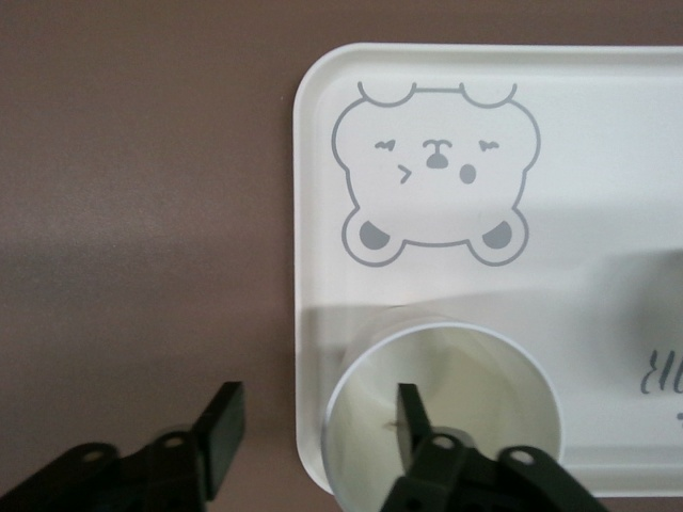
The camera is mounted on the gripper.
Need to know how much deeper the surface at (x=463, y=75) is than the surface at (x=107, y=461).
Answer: Approx. 9.8 centimeters
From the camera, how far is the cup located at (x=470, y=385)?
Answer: Approx. 20.1 centimeters
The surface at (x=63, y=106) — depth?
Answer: Approx. 20.3 centimeters
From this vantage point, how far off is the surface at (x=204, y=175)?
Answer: Approx. 20.6 centimeters
